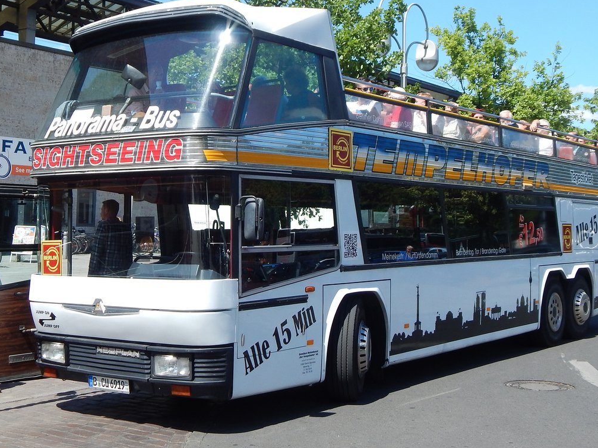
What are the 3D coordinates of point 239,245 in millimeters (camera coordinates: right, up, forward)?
(-544, -201, 6435)

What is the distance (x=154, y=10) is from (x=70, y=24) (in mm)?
32973

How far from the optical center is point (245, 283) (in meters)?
6.51

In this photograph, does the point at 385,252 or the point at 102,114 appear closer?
the point at 102,114

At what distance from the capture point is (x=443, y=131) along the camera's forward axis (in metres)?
9.86

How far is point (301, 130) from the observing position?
7.31 meters

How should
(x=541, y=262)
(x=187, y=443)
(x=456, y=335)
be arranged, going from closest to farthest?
(x=187, y=443), (x=456, y=335), (x=541, y=262)

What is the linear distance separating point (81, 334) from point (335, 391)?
2.75 meters

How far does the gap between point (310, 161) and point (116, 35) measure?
2.43 meters

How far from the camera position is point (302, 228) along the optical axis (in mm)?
7260

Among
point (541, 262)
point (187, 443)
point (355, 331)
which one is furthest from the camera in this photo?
point (541, 262)

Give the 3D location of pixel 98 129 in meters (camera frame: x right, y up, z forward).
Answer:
(-1.96, 0.93, 6.87)

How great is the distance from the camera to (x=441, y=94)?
43.0m

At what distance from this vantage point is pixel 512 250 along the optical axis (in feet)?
36.1

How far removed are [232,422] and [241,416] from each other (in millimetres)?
310

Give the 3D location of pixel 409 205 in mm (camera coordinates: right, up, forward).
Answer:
(1398, 241, 8895)

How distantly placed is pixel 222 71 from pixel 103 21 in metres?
1.67

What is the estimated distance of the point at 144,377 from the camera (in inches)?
252

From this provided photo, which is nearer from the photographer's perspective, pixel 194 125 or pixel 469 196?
pixel 194 125

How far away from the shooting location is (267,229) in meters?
6.84

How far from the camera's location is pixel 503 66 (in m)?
26.2

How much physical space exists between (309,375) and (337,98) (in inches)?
120

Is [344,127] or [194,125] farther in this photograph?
[344,127]
